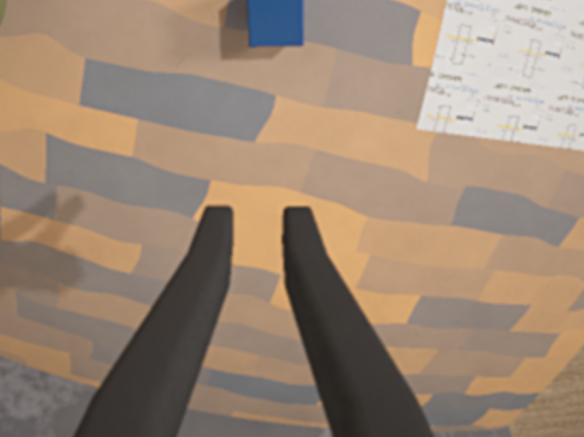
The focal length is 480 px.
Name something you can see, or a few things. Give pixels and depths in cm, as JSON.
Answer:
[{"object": "block", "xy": [276, 16], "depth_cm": 28.9}]

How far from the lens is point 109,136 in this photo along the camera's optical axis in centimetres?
37.7

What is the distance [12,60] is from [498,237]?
0.482 meters

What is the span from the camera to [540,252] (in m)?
0.474

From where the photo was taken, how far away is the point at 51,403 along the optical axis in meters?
0.551

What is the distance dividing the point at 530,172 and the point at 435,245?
0.381ft

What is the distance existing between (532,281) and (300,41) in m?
0.387

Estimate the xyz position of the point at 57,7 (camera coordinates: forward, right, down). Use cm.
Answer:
(30.9, -18.2, -15.8)

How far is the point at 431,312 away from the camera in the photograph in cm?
51.4

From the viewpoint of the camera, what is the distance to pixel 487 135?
1.272 ft

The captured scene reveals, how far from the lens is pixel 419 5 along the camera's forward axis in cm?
32.2

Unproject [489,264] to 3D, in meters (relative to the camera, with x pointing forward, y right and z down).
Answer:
(0.478, 0.208, 0.055)

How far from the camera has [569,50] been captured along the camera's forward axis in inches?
13.52

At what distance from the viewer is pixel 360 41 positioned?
13.27 inches
